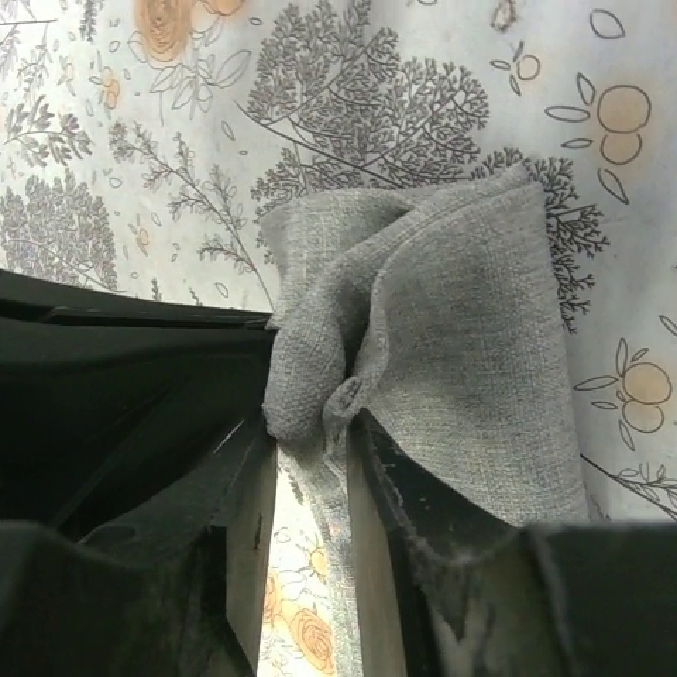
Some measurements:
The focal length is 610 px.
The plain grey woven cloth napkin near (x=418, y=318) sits 3.7 cm from the gripper's fingertips.
